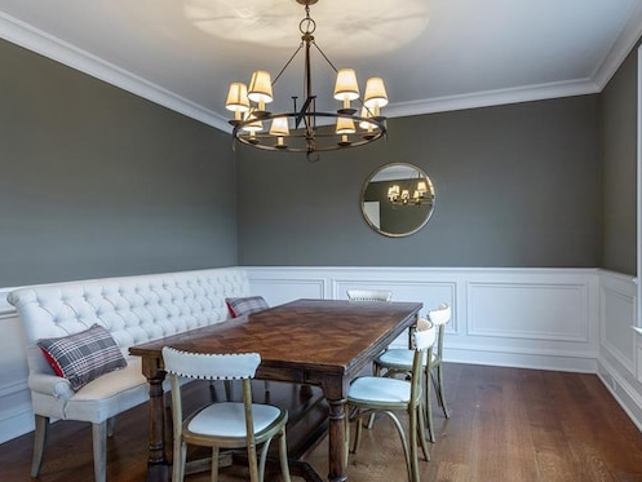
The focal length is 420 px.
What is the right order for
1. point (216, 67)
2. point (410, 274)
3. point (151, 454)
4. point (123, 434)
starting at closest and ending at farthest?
point (151, 454) < point (123, 434) < point (216, 67) < point (410, 274)

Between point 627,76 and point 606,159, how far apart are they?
0.80m

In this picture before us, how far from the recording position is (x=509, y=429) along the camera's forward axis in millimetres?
2688

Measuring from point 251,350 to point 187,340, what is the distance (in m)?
0.43

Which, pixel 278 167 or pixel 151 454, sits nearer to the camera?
pixel 151 454

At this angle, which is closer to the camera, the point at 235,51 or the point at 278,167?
the point at 235,51

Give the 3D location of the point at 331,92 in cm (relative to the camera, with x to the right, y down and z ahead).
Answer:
(11, -146, 414)

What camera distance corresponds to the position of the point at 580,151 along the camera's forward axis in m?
3.90

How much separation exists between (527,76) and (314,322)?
299 centimetres

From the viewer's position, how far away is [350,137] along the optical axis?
501 cm

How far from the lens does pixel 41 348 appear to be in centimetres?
242

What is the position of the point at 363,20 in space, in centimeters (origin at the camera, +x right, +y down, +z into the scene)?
(29, -147, 281)

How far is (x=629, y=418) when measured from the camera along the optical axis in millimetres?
2777

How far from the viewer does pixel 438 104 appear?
4.39m

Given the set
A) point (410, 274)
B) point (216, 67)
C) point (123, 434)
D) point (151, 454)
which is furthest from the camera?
point (410, 274)

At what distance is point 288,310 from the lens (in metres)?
3.10

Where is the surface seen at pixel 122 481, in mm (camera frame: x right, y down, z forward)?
(-1065, 1295, 2299)

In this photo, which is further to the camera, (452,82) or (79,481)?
(452,82)

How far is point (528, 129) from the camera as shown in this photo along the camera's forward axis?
13.4 feet

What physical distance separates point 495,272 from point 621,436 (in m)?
1.90

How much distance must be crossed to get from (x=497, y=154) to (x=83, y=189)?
3.82 m

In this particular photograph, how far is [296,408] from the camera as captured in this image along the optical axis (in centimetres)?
314

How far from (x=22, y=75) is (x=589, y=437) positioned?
14.9 feet
